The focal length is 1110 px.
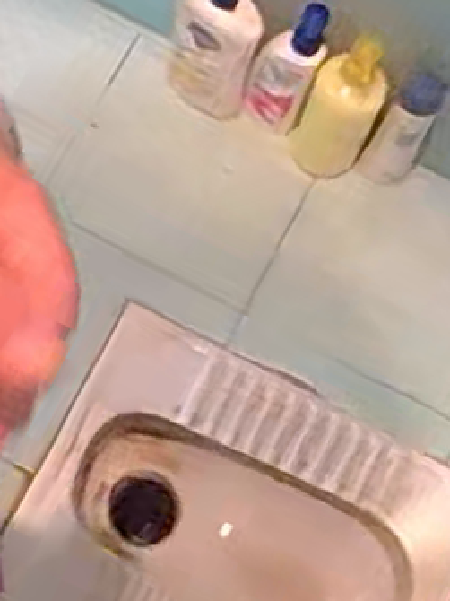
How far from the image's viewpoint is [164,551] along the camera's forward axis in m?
1.385

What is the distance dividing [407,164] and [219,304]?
11.37 inches

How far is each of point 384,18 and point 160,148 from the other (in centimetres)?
32.7

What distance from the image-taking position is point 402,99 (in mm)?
1310

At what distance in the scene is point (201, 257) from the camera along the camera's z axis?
1395 mm

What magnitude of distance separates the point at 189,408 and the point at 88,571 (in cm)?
22.3

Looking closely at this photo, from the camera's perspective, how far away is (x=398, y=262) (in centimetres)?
139.8

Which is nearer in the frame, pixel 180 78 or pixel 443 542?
pixel 443 542

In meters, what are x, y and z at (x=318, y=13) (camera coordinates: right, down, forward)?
(0.105, -0.324, 1.259)

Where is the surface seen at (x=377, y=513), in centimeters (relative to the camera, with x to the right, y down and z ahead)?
(17.6, 24.7, 130.6)

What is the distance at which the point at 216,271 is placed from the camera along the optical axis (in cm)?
139.2

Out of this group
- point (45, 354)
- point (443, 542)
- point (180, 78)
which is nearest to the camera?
point (45, 354)

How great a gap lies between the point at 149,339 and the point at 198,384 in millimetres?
80

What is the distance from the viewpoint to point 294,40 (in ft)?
4.242

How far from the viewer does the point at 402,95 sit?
1.307 m

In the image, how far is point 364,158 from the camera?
4.549 ft

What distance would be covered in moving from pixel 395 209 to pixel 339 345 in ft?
0.618

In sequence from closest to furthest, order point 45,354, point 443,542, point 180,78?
point 45,354 → point 443,542 → point 180,78

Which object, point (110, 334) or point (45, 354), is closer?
point (45, 354)

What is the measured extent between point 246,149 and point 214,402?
12.82 inches

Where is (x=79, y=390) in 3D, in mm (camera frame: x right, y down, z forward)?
(-173, 107, 1324)

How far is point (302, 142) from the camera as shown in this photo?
4.595ft
